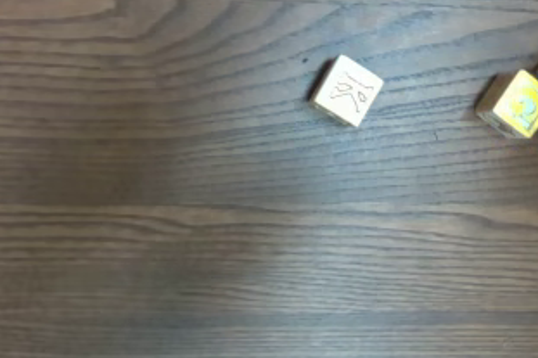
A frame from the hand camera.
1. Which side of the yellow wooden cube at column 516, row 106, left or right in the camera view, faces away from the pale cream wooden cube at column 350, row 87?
right
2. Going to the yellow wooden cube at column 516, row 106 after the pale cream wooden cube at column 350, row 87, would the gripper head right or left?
right
